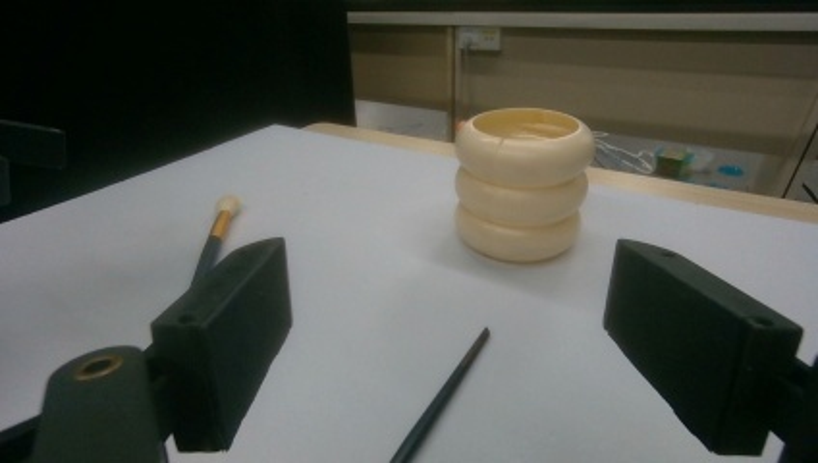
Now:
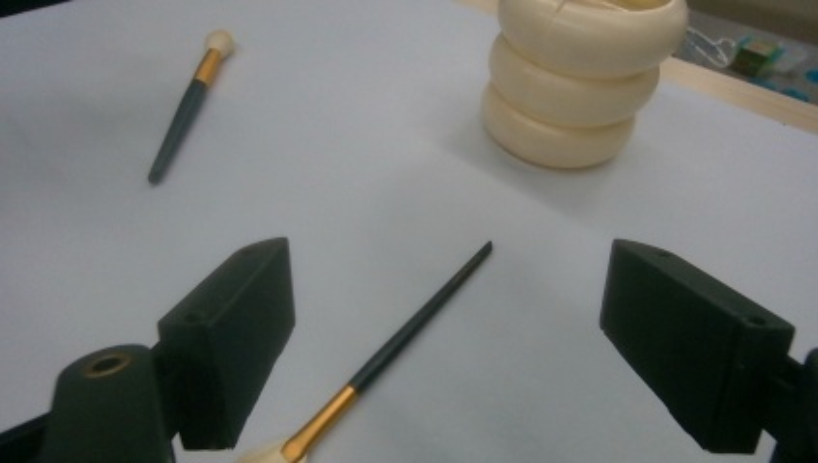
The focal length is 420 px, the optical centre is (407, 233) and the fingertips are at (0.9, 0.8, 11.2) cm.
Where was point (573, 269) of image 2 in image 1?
[560, 339]
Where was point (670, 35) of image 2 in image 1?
[585, 150]
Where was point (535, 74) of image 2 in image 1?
[493, 191]
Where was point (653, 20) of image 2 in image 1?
[568, 142]
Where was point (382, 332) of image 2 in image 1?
[408, 419]
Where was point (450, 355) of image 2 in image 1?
[472, 428]
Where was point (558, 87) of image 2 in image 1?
[513, 198]
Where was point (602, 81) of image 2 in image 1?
[546, 189]
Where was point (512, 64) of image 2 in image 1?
[474, 187]
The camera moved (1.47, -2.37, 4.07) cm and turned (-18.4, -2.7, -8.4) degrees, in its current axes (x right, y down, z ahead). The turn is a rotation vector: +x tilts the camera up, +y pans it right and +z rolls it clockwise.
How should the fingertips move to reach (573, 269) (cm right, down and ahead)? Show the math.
Same point in image 1: (560, 339)
Lens distortion: small
Corrected for the turn = (560, 339) rotated by (18.4, 2.7, 8.4) degrees = (570, 225)
Parallax in y = 225 - 269 = -44 px
Pixels from centre = 225 - 233 = -8 px
Depth = (focal length * move down - pixels from centre * move ahead) / parallax = (420 * (-2.37) - (-8) * 4.07) / (-44) = (-995.4 - (-32.56)) / (-44) = -962.84 / (-44) = 21.9 cm
Right of the camera = (x - centre x) * depth / focal length = (573 - 407) * 21.9 / 420 = 8.7 cm
Down from the camera = (y - centre y) * depth / focal length = (269 - 233) * 21.9 / 420 = 1.9 cm
From the fingertips = (right, down, depth) - fingertips = (8.7, 1.9, 21.9) - (0.9, 0.8, 11.2) = (7.8, 1.1, 10.7) cm
Would the fingertips close on that exact spot? no
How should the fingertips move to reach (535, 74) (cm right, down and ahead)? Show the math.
Same point in image 1: (493, 191)
Lens distortion: small
Corrected for the turn = (493, 191) rotated by (18.4, 2.7, 8.4) degrees = (539, 61)
Parallax in y = 61 - 74 = -13 px
Pixels from centre = 61 - 233 = -172 px
Depth = (focal length * move down - pixels from centre * move ahead) / parallax = (420 * (-2.37) - (-172) * 4.07) / (-13) = (-995.4 - (-700.04)) / (-13) = -295.36 / (-13) = 22.7 cm
Right of the camera = (x - centre x) * depth / focal length = (535 - 407) * 22.7 / 420 = 6.9 cm
Down from the camera = (y - centre y) * depth / focal length = (74 - 233) * 22.7 / 420 = -8.6 cm
From the fingertips = (right, down, depth) - fingertips = (6.9, -8.6, 22.7) - (0.9, 0.8, 11.2) = (6.0, -9.4, 11.5) cm
Would the fingertips close on that exact spot? no
